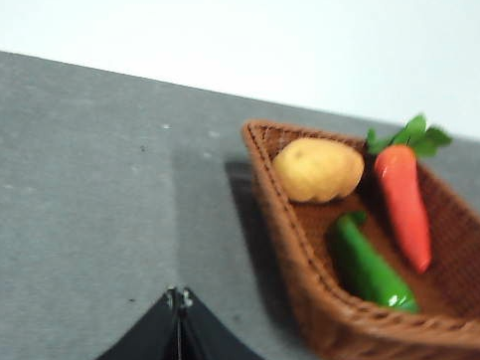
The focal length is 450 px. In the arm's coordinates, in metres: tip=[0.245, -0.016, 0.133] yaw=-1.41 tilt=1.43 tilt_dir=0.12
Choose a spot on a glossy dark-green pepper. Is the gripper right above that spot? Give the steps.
Glossy dark-green pepper: pixel (368, 267)
Spot straight below the gripper: below the image
Error right in the image ~ 0.154 m
Error up in the image ~ 0.169 m
Image right, in the arm's axes = (cos(yaw), sin(yaw)) = (cos(-1.41), sin(-1.41)) = (0.160, -0.987)
Image up, in the arm's axes = (-sin(yaw), cos(yaw)) = (0.987, 0.160)
Move = error right * image right + error up * image up = 0.154 * (0.160, -0.987) + 0.169 * (0.987, 0.160) = (0.191, -0.125) m
New position = tip + move = (0.245, -0.016) + (0.191, -0.125) = (0.436, -0.141) m
Distance to move = sqrt(0.191**2 + (-0.125)**2) = 0.228 m
Lined up (within 0.02 m)? 0.228 >= 0.02, so no
